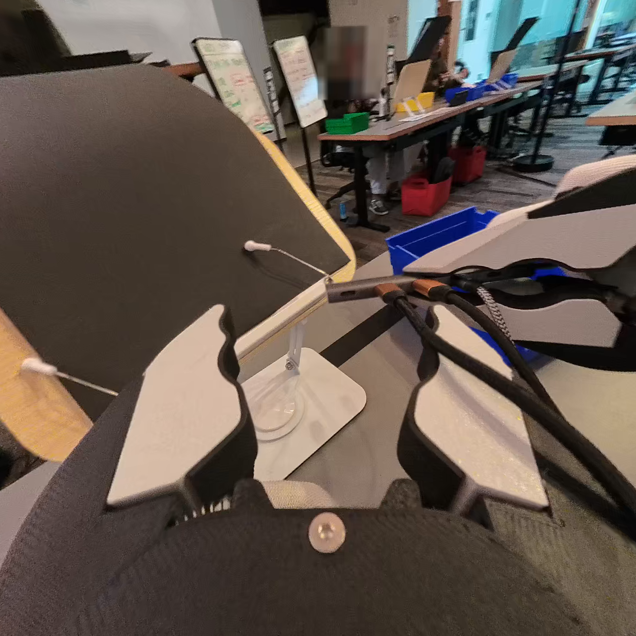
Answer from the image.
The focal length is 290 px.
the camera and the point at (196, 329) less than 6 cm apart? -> nope
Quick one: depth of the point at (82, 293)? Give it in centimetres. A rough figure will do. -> 24 cm
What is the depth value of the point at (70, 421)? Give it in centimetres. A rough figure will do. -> 22 cm
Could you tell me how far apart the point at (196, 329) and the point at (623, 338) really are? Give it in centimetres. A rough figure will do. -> 19 cm
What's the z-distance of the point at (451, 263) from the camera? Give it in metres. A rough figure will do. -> 0.15 m
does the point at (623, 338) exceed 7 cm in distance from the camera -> yep
